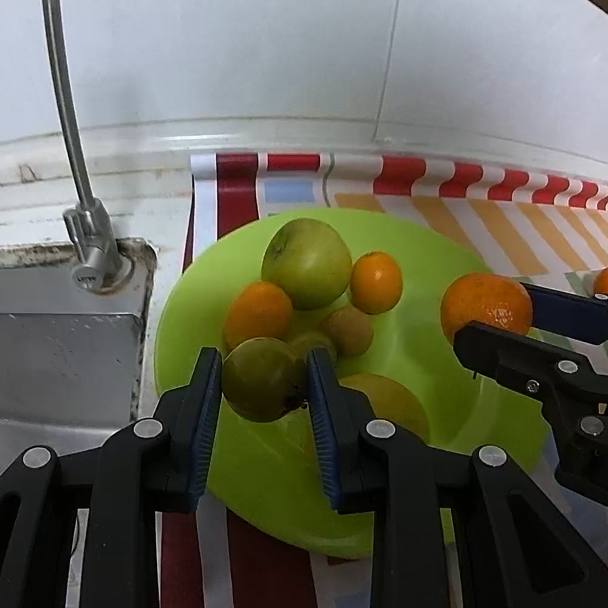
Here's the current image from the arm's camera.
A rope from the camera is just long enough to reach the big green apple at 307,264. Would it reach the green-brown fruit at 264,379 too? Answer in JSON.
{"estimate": "yes"}
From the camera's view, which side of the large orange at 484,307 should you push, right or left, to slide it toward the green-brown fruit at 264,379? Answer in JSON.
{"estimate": "right"}
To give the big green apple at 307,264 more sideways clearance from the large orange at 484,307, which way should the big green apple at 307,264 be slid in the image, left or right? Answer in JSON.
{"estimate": "left"}
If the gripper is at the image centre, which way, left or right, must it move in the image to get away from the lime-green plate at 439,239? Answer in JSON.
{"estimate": "left"}
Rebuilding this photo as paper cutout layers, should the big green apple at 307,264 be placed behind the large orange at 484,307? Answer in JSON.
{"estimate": "yes"}
